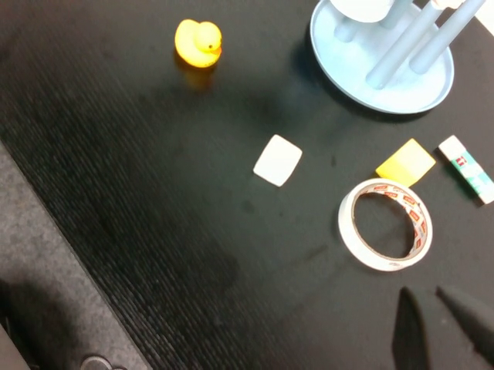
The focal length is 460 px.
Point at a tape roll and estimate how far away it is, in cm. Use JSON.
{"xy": [384, 223], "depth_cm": 48.6}
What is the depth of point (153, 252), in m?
0.41
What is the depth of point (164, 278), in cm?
40.8
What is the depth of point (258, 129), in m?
0.49
